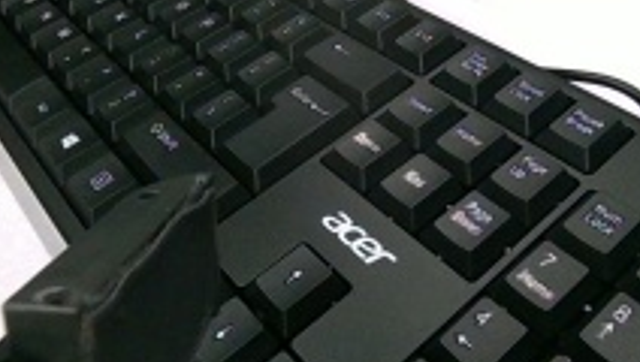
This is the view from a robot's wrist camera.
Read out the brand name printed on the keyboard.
acer

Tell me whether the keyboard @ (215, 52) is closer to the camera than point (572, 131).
no

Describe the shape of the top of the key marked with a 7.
Roughly square

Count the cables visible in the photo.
One

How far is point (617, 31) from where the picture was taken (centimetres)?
21.3cm

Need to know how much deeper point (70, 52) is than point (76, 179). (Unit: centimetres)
4.6cm

